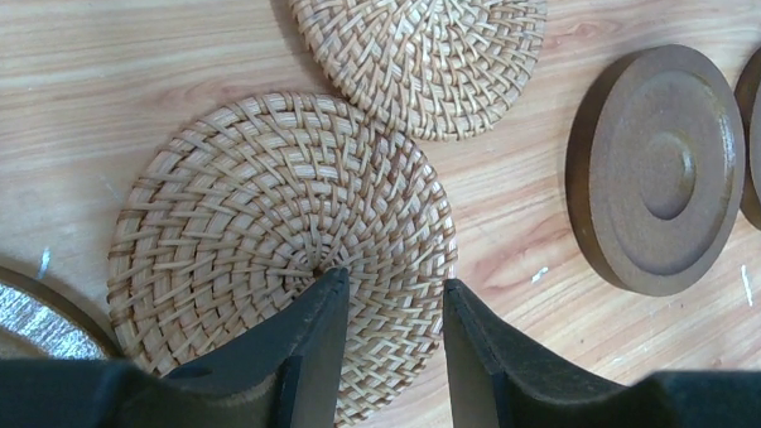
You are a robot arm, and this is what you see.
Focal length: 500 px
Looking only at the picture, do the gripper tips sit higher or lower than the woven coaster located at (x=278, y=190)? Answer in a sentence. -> In the picture, the gripper tips appear lower than the woven coaster located at (x=278, y=190).
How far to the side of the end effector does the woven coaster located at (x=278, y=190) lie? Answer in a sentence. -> The lateral offset of the woven coaster located at (x=278, y=190) from the gripper fingertips is 3.3 centimetres to the left.
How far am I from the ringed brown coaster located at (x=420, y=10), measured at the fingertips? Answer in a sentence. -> The ringed brown coaster located at (x=420, y=10) is located 9.1 centimetres from the end effector's fingertips.
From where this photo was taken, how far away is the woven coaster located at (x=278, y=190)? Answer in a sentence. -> The woven coaster located at (x=278, y=190) is at a depth of 14.2 centimetres.
